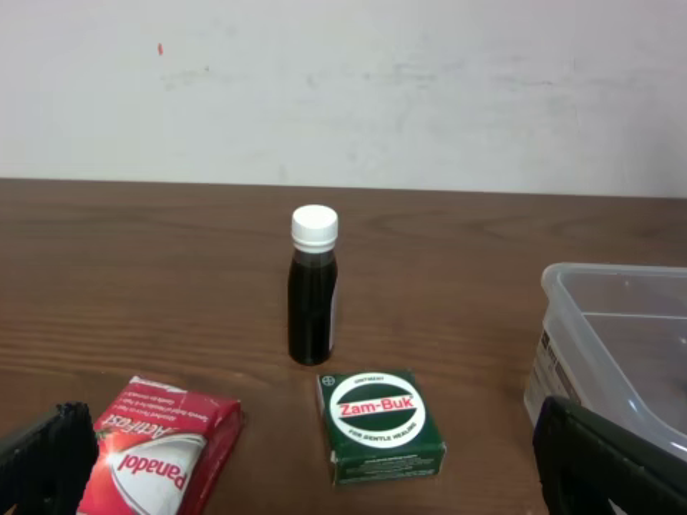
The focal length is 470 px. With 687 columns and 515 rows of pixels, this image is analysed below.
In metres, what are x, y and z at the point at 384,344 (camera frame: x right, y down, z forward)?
(0.031, 0.068, 0.368)

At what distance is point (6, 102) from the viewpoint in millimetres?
555

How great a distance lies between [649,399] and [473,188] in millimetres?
351

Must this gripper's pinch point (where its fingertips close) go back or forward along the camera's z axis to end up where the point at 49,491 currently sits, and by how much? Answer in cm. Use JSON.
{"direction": "back", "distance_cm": 1.8}

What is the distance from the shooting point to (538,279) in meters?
0.460

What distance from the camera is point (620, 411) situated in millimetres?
206

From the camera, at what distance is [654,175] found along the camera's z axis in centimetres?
61.5

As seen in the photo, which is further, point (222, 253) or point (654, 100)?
point (654, 100)

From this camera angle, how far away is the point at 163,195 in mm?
582

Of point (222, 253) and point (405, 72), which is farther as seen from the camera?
point (405, 72)

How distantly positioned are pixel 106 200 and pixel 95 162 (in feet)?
0.250

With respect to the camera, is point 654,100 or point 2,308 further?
point 654,100

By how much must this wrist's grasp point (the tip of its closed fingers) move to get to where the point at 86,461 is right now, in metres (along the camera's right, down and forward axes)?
(-0.042, 0.007, -0.006)

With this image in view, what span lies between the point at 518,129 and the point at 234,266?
38.3 centimetres

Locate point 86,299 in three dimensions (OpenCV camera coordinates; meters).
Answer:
(-0.227, 0.037, 0.391)

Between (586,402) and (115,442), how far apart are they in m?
0.242

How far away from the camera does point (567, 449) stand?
87 mm

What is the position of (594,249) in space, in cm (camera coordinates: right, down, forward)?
(26.5, -0.8, 51.4)

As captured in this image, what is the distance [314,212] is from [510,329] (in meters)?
0.203

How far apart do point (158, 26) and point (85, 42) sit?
0.093 metres

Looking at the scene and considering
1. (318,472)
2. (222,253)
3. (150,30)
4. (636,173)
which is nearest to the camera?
(318,472)

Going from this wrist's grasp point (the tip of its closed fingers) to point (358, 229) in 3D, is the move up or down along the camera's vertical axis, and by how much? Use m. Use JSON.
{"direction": "up", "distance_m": 0.065}

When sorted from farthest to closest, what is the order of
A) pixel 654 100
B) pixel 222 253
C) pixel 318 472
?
pixel 654 100 → pixel 222 253 → pixel 318 472

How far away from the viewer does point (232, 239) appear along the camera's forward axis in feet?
1.620

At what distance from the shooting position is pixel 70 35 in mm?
517

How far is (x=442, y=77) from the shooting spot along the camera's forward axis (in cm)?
55.0

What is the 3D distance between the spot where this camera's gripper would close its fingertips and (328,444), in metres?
0.188
